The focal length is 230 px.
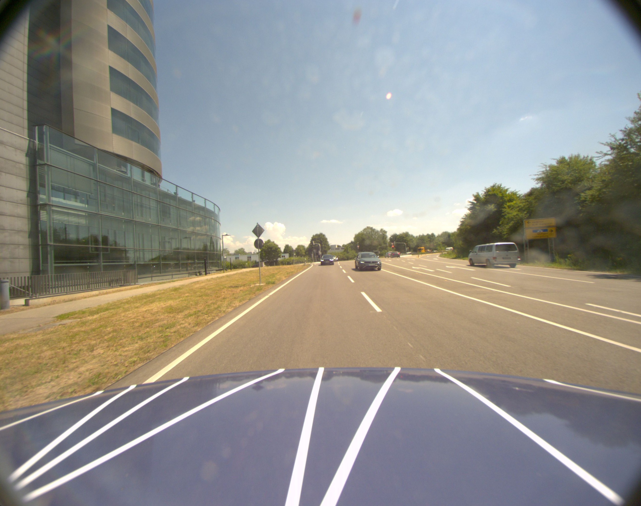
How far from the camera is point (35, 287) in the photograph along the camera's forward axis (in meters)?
11.9

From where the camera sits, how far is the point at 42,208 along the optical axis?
12.1 m

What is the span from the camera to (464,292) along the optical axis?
338 inches

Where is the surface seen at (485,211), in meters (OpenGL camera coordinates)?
(24.26, 6.50, -33.36)

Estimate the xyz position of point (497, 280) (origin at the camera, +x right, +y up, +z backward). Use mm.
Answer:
(8591, -1208, -10995)

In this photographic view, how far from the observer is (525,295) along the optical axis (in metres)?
7.55

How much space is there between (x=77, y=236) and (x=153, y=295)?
729 centimetres

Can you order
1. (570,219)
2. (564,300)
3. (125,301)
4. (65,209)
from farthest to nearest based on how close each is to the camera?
(570,219), (65,209), (125,301), (564,300)

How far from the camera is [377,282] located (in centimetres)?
1207

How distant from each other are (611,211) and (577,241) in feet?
19.0

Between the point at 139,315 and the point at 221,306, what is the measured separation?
2.81 m

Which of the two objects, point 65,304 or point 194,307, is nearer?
point 194,307

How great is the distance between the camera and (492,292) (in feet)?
27.3

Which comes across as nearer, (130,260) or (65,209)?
(65,209)

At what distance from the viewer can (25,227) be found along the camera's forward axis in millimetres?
11637

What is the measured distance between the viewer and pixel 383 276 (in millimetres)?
14675

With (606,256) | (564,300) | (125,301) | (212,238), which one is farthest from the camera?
(212,238)

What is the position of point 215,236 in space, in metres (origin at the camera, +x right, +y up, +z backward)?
(-13.74, 2.44, -29.00)

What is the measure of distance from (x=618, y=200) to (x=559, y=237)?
10.6 meters

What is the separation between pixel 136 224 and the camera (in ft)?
59.2

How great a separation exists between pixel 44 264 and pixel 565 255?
3622cm

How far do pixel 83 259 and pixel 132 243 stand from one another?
3.67m

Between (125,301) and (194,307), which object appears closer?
(194,307)
